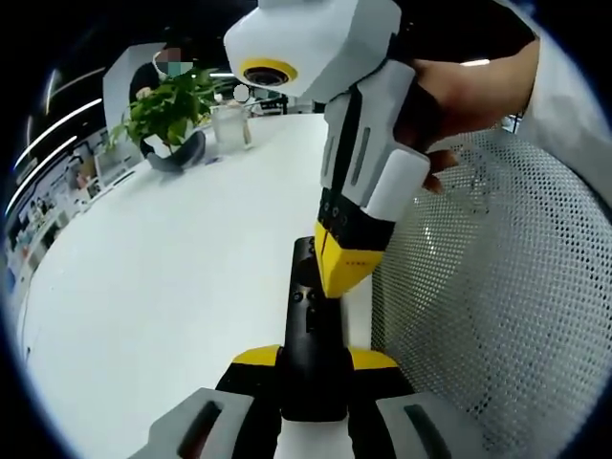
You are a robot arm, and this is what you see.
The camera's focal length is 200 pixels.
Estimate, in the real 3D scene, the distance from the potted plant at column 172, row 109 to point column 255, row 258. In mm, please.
521
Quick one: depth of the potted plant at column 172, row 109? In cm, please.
34
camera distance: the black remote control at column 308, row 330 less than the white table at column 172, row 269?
Yes
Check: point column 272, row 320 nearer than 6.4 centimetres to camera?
No
